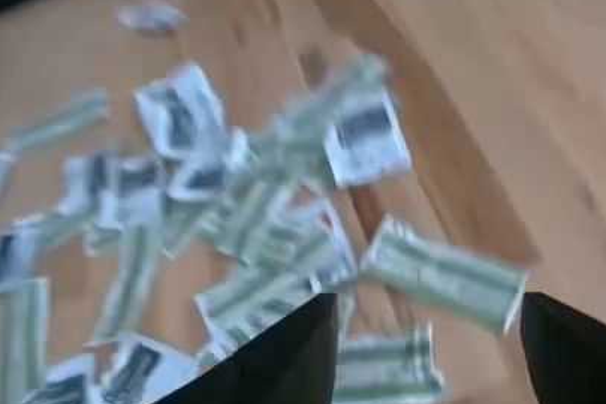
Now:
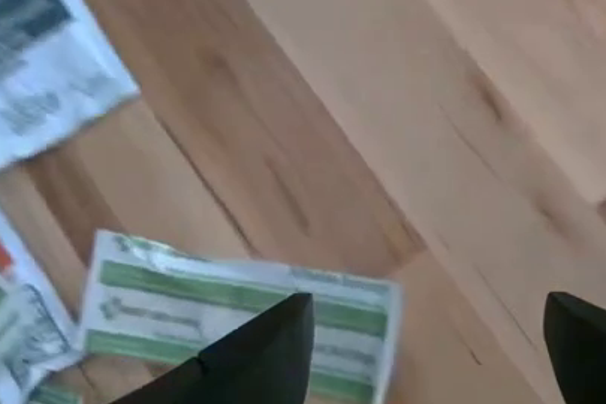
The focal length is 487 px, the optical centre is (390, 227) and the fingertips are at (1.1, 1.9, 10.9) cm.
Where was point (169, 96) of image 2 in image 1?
[425, 168]
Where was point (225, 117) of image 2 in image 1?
[449, 181]
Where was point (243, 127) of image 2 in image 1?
[458, 187]
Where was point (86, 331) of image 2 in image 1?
[365, 263]
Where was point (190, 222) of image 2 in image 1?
[423, 225]
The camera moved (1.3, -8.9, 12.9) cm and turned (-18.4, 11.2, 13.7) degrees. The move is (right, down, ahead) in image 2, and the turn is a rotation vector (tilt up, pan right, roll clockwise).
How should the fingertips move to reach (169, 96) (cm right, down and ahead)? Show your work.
Same point in image 1: (425, 168)
Lens distortion: small
With the camera's turn undone = (425, 168) rotated by (18.4, -11.2, -13.7) degrees = (291, 1)
Shift in x = 291 − 169 = 122 px
Pixels from centre = 291 − 390 = -99 px
Depth = (focal length × move right − pixels from centre × move ahead) ÷ shift = (487 × 1.3 − (-99) × 12.9) ÷ 122 = (633.1 − (-1277.1)) ÷ 122 = 1910.2 ÷ 122 = 15.7 cm
Right of the camera = (x − centre x) × depth ÷ focal length = (169 − 390) × 15.7 ÷ 487 = -7.1 cm
Down from the camera = (y − centre y) × depth ÷ focal length = (96 − 227) × 15.7 ÷ 487 = -4.2 cm
From the fingertips = (right, down, depth) − fingertips = (-7.1, -4.2, 15.7) − (1.1, 1.9, 10.9) = (-8.2, -6.1, 4.8) cm
Between the fingers? no
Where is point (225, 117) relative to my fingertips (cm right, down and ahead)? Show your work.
Same point in image 1: (449, 181)
Lens distortion: small
With the camera's turn undone = (449, 181) rotated by (18.4, -11.2, -13.7) degrees = (321, 11)
Shift in y = 11 − 117 = -106 px
Pixels from centre = 11 − 227 = -216 px
Depth = (focal length × move down − pixels from centre × move ahead) ÷ shift = (487 × (-8.9) − (-216) × 12.9) ÷ (-106) = (-4334.3 − (-2786.4)) ÷ (-106) = -1547.9 ÷ (-106) = 14.6 cm
Right of the camera = (x − centre x) × depth ÷ focal length = (225 − 390) × 14.6 ÷ 487 = -4.9 cm
Down from the camera = (y − centre y) × depth ÷ focal length = (117 − 227) × 14.6 ÷ 487 = -3.3 cm
From the fingertips = (right, down, depth) − fingertips = (-4.9, -3.3, 14.6) − (1.1, 1.9, 10.9) = (-6.0, -5.2, 3.7) cm
Between the fingers? no
